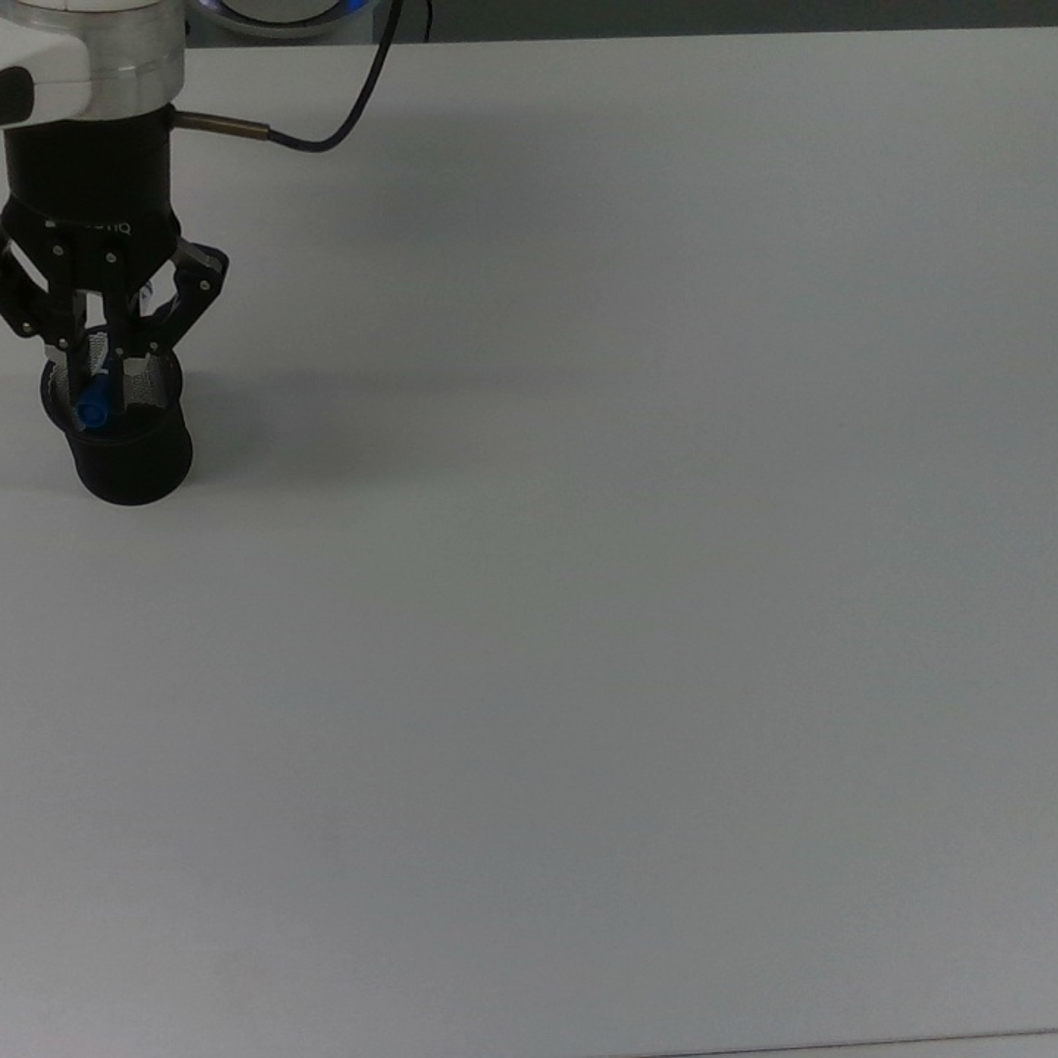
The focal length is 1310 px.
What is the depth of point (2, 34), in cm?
52.3
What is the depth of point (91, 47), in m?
0.532
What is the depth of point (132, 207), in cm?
59.7
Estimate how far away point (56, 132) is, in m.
0.565
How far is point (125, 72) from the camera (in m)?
0.545
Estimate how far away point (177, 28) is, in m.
0.555
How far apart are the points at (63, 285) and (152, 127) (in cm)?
10.1
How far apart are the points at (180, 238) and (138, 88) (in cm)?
9.7
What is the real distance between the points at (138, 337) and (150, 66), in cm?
15.7
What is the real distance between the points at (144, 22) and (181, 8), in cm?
2.5
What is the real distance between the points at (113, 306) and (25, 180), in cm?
8.0
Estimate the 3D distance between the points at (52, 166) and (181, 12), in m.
0.087
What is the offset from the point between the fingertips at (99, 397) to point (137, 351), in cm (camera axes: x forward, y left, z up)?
-3.2, -2.7, 2.0
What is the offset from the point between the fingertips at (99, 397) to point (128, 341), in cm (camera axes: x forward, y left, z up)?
-4.1, -2.4, 2.4
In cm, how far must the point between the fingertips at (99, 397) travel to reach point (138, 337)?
5.4
